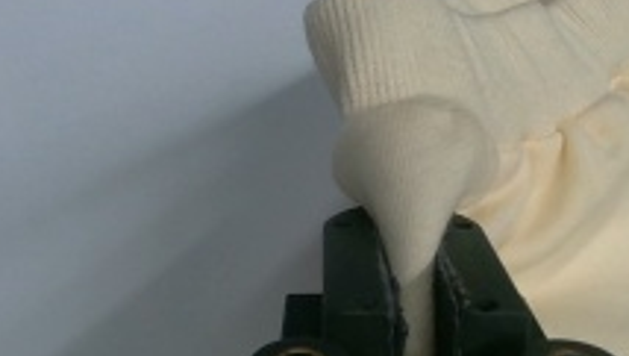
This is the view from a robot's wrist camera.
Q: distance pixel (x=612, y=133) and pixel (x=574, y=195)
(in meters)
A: approx. 0.024 meters
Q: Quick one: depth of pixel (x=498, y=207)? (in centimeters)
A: approx. 15.0 centimeters
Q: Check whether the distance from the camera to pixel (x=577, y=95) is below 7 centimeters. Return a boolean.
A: false
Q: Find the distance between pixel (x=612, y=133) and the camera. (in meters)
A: approx. 0.173 meters
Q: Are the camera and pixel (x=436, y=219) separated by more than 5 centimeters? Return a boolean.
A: true
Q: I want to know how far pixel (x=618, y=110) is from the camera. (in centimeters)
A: approx. 17.6 centimeters
